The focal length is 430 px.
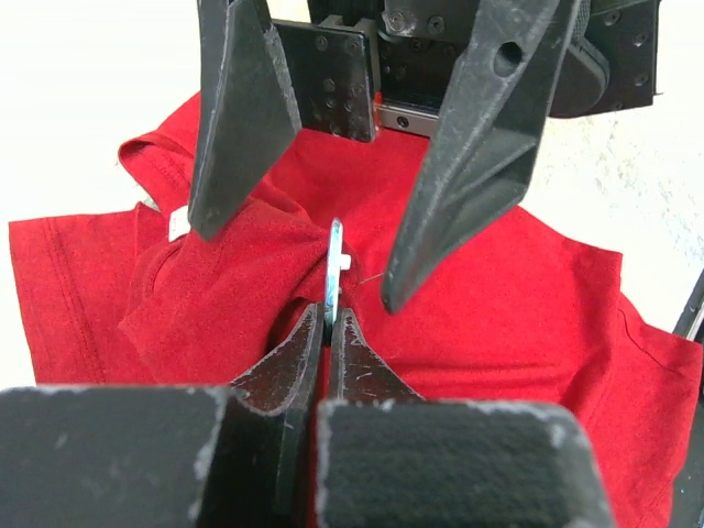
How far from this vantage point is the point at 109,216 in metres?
0.290

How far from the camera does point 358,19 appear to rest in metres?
0.170

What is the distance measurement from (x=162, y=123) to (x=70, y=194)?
0.083 meters

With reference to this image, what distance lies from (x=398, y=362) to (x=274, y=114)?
7.92 inches

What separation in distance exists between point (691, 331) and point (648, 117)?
0.282 metres

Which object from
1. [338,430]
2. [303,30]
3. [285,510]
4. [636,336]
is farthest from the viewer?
[636,336]

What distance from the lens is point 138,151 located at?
1.009 ft

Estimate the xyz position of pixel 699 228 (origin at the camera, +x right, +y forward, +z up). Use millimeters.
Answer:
(410, 500, 45)

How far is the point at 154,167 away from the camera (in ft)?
1.000

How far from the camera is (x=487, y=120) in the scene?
0.393ft

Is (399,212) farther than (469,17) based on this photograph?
Yes

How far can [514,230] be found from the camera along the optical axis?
0.396 meters

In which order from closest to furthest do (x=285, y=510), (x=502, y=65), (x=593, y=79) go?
(x=285, y=510) → (x=502, y=65) → (x=593, y=79)

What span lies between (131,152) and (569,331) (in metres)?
0.382

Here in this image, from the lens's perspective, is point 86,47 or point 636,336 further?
point 636,336

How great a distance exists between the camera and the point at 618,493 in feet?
1.107

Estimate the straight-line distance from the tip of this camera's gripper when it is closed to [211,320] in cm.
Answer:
6.7

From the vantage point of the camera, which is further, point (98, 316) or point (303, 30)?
point (98, 316)

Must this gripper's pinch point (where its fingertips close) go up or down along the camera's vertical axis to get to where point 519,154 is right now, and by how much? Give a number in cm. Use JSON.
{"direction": "up", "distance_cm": 5.6}

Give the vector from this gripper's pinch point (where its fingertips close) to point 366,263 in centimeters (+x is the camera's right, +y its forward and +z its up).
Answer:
(1.9, 18.6, 2.0)

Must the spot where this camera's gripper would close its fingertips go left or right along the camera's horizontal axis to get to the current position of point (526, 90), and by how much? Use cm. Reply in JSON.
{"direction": "right", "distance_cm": 6.1}

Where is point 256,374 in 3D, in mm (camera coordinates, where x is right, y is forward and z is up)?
(-19, 88, -22)

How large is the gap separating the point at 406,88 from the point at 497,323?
234 mm

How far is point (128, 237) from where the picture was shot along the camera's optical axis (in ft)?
0.947

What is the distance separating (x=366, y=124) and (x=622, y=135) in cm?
46.4

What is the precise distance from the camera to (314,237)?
194 mm

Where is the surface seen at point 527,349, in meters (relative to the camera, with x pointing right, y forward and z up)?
(0.148, 0.357, -0.069)
